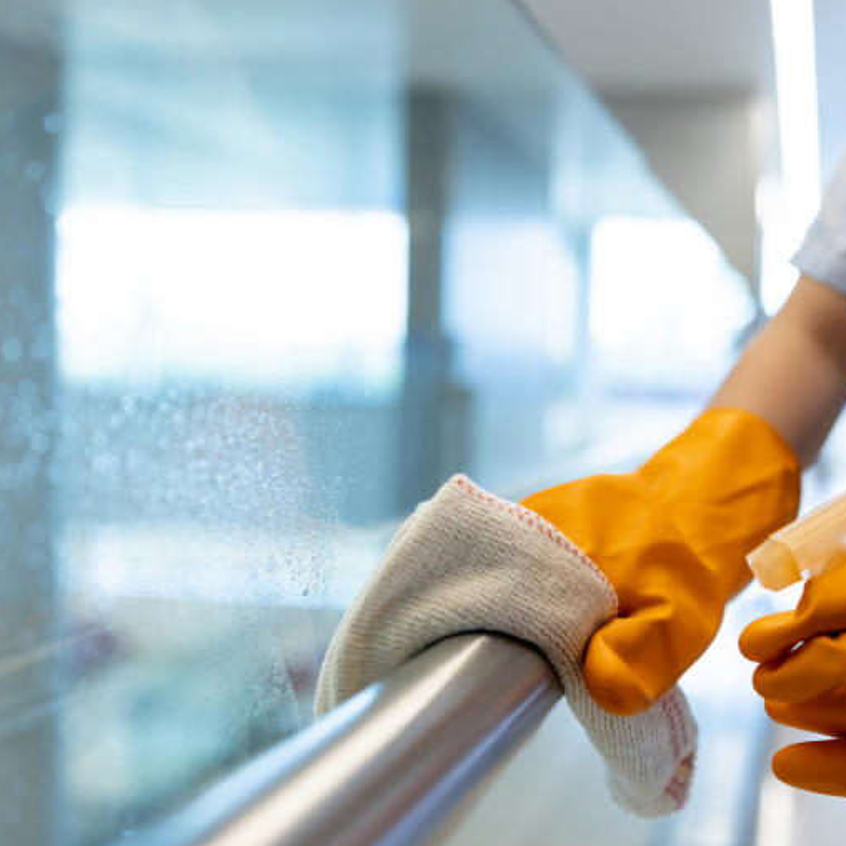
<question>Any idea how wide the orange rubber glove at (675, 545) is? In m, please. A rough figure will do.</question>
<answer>0.12 m</answer>
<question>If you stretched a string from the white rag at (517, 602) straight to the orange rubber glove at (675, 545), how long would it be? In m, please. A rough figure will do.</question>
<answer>0.15 m</answer>
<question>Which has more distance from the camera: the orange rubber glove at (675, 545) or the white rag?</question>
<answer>the orange rubber glove</answer>
